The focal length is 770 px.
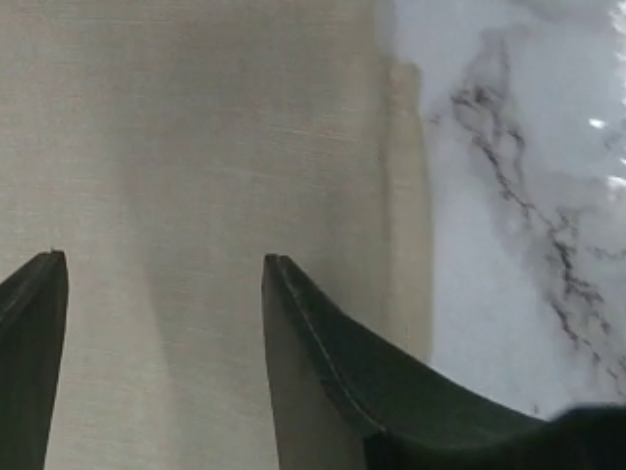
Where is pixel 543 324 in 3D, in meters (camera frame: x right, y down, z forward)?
(0.053, 0.021, 0.191)

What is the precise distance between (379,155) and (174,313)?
0.222 feet

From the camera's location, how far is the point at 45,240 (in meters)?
0.195

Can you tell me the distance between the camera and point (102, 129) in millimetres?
180

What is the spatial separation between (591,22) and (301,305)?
3.86 inches

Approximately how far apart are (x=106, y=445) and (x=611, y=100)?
0.513ft

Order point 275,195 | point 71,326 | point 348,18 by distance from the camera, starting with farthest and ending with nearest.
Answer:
1. point 71,326
2. point 275,195
3. point 348,18

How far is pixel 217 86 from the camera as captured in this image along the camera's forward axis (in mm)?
168

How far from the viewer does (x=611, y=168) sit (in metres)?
0.178

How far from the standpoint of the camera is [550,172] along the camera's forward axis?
0.590ft

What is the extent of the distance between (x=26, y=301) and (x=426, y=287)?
0.348 feet

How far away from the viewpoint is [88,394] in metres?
0.209

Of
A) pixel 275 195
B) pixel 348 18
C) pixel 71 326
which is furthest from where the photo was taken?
pixel 71 326

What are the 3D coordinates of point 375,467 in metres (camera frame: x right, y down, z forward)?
(0.004, 0.017, 0.059)

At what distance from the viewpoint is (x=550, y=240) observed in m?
0.185

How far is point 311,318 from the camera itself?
10.9 centimetres

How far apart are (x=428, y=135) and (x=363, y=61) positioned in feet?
0.095

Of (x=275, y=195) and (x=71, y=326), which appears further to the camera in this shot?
(x=71, y=326)

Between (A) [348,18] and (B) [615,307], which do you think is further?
(B) [615,307]

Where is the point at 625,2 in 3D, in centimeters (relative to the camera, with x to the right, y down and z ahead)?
(6.5, -4.9, 16.7)

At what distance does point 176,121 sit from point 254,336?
5.9cm

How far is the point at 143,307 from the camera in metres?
0.199
